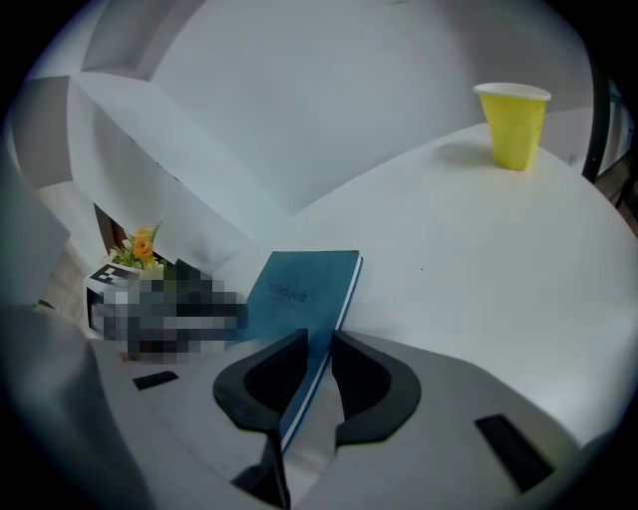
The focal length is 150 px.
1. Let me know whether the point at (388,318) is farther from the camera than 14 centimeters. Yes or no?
no
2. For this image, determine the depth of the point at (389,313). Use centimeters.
approximately 9.8 centimeters
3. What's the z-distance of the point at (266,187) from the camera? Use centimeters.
approximately 35.2 centimeters
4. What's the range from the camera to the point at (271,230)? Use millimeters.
approximately 307 millimeters
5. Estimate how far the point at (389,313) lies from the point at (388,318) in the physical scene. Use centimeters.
approximately 0.4 centimeters
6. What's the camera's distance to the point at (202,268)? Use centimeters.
approximately 44.1 centimeters
